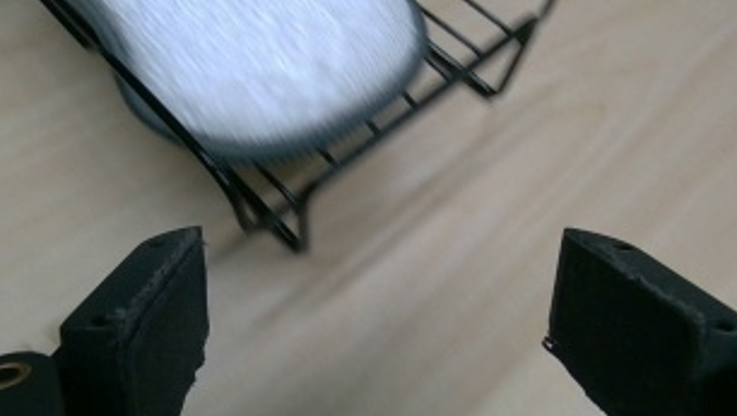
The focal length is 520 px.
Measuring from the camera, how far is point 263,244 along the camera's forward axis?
177 mm

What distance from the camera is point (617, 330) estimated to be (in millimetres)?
83

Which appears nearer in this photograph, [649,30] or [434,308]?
[434,308]

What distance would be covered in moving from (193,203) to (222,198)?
1.0 cm

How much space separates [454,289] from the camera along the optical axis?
6.96 inches

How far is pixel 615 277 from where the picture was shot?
84 mm

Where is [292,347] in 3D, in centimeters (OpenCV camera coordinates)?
(-2.4, 4.4, 16.1)

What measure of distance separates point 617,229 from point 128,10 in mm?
182

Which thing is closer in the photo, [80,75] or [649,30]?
[80,75]

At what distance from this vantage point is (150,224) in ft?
0.58

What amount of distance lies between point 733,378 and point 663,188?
0.516 feet

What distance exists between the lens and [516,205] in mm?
197

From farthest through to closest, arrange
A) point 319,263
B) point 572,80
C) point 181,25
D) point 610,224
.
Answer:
1. point 572,80
2. point 610,224
3. point 319,263
4. point 181,25

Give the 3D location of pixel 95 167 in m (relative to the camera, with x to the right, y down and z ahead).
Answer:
(-0.100, -0.015, 0.183)

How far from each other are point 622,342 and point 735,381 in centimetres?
1.6

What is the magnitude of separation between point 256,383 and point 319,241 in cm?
5.2

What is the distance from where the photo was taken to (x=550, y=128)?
0.712ft

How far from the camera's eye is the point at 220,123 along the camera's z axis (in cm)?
14.3

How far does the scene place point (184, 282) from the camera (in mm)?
83

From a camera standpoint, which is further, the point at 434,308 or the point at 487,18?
the point at 487,18

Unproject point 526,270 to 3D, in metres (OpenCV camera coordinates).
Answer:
(0.054, 0.022, 0.184)

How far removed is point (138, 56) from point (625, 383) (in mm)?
144

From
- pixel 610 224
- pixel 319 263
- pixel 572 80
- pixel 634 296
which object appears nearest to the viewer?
pixel 634 296
